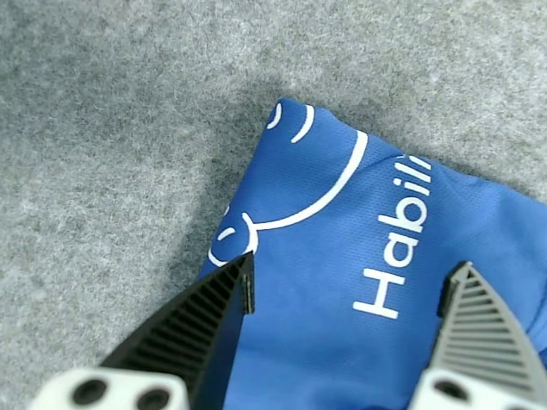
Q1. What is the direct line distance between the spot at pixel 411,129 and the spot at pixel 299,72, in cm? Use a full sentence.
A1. The real-world distance between the spot at pixel 411,129 and the spot at pixel 299,72 is approximately 5.6 cm.

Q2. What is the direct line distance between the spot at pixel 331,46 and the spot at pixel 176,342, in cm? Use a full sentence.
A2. The real-world distance between the spot at pixel 331,46 and the spot at pixel 176,342 is approximately 13.5 cm.

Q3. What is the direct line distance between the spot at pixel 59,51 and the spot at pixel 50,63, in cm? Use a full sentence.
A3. The real-world distance between the spot at pixel 59,51 and the spot at pixel 50,63 is approximately 0.6 cm.

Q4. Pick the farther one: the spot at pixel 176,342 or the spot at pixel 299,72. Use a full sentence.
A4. Between the spot at pixel 176,342 and the spot at pixel 299,72, the object deeper in the scene is the spot at pixel 299,72.

